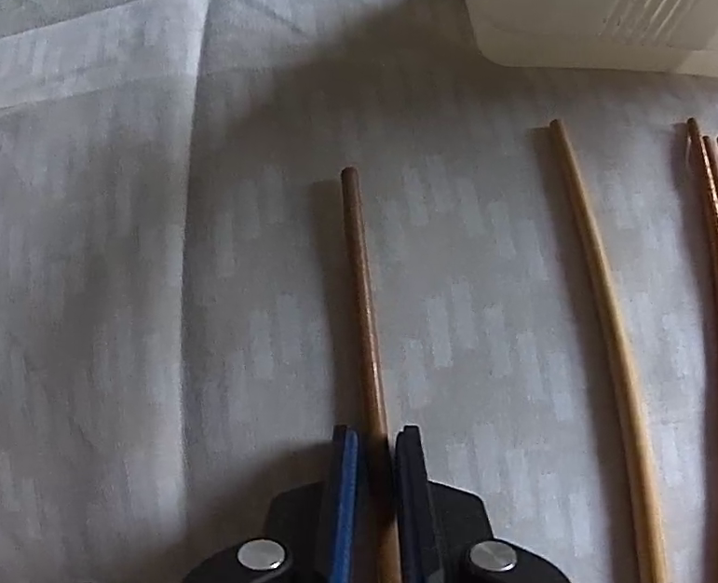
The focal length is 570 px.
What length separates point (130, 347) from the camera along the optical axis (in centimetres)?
13.5

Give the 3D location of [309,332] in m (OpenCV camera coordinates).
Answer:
(-0.012, 0.010, 0.136)

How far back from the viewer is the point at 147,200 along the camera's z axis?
0.14 metres

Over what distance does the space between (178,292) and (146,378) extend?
0.075 ft

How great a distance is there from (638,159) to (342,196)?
0.281 ft

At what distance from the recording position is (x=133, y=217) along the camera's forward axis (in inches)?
5.65

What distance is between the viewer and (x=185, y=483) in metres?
0.13

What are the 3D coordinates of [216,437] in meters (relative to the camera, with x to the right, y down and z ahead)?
(-0.034, 0.034, 0.130)

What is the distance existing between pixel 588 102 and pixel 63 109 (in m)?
0.16

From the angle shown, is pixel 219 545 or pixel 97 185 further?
pixel 97 185

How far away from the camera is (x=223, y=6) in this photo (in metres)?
0.16

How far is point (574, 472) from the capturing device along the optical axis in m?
0.13

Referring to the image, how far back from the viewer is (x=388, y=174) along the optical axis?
14.6 centimetres

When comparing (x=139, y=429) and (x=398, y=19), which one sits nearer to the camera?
(x=139, y=429)

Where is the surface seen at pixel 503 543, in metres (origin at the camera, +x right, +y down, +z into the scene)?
(0.022, 0.038, 0.080)

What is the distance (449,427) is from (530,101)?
0.09 meters

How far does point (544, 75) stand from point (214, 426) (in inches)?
5.21

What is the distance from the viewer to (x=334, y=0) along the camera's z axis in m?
0.16

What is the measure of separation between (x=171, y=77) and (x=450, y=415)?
122 mm

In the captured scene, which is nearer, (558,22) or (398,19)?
(558,22)

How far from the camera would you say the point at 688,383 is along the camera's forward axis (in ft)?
0.44
